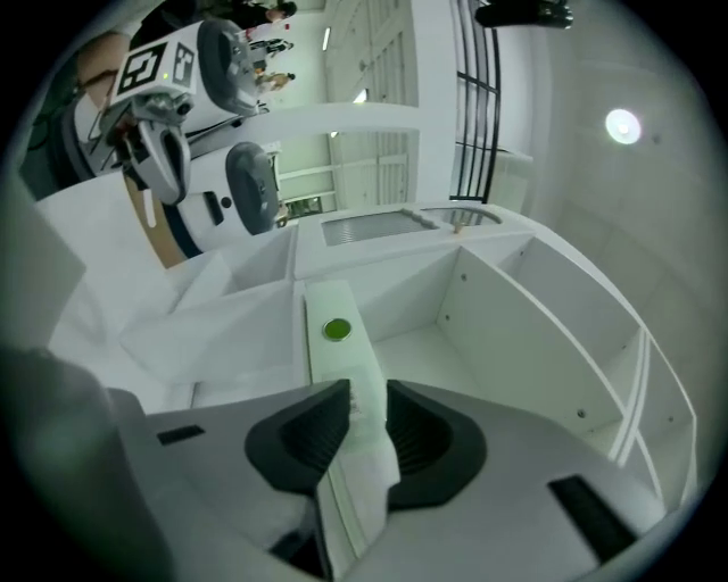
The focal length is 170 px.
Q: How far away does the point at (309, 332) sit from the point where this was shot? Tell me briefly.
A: Roughly 16.7 centimetres from the viewpoint.
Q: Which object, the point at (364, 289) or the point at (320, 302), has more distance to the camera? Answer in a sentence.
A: The point at (364, 289) is more distant.
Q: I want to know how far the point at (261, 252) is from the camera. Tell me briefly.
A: Looks like 45.6 centimetres.
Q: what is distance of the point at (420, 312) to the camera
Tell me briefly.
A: Somewhere near 39.7 centimetres.
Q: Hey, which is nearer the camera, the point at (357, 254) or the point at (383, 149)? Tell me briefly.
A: The point at (357, 254), it seems.
